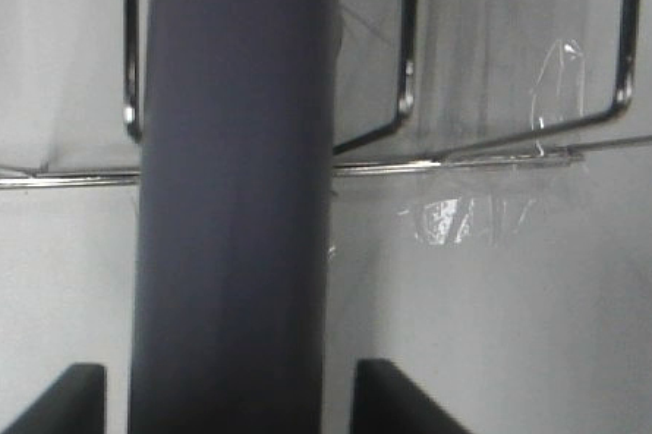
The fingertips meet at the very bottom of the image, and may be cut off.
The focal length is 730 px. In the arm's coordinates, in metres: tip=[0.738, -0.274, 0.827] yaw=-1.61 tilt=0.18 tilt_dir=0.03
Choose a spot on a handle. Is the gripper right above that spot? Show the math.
Handle: at (235, 248)
Where the gripper would land: (228, 414)
Offset right in the picture ~ 0.000 m
Offset up in the picture ~ 0.031 m
Picture right, in the arm's axes = (cos(yaw), sin(yaw)) = (cos(-1.61), sin(-1.61)) = (-0.039, -0.999)
Picture up, in the arm's axes = (-sin(yaw), cos(yaw)) = (0.999, -0.039)
Move = offset right * picture right + offset up * picture up = 0.000 * (-0.039, -0.999) + 0.031 * (0.999, -0.039) = (0.031, -0.001) m
New position = tip + move = (0.738, -0.274) + (0.031, -0.001) = (0.769, -0.275) m
Length of the move = sqrt(0.031**2 + (-0.001)**2) = 0.031 m
Lined up (within 0.02 m)? 0.031 >= 0.02, so no
